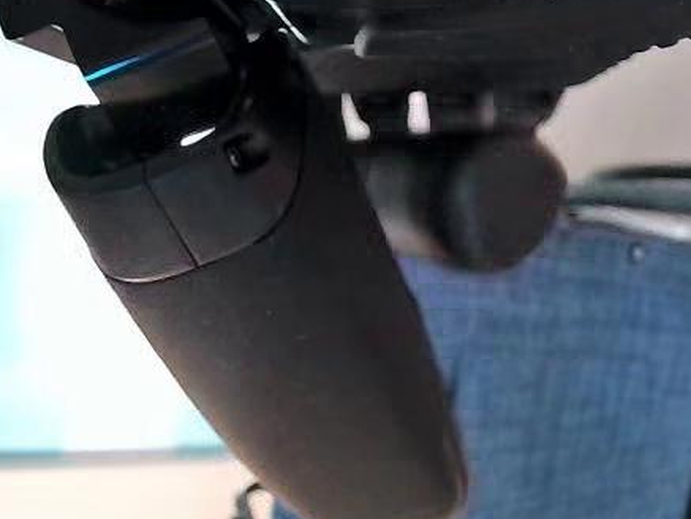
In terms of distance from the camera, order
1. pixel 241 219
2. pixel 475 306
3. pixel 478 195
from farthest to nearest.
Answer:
pixel 475 306
pixel 478 195
pixel 241 219

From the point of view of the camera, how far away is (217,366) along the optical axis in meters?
0.075

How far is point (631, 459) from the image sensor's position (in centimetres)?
37.0

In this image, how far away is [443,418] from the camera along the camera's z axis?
8.7 centimetres

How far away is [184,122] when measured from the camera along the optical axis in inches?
2.45

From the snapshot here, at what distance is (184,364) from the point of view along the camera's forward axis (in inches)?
2.99

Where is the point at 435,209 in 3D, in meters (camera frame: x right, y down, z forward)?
(0.018, -0.010, 0.096)

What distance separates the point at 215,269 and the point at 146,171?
0.59 inches

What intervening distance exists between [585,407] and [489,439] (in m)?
0.091

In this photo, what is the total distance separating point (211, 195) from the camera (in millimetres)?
63

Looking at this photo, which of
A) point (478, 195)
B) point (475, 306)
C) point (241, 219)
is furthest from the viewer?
point (475, 306)

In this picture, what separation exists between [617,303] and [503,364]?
0.378ft

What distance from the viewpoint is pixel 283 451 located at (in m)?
0.082

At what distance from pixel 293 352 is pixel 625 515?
1.396ft

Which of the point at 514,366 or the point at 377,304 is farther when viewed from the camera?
the point at 514,366

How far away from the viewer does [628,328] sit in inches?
14.21

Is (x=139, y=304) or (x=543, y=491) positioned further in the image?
(x=543, y=491)

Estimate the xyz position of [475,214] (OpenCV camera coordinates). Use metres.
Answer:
(0.026, -0.009, 0.093)

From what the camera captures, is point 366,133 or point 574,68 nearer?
point 574,68

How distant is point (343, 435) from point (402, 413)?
10mm

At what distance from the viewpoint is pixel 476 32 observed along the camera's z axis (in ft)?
0.190

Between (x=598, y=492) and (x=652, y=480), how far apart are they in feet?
0.204

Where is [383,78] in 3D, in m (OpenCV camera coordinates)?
(0.007, -0.030, 0.080)
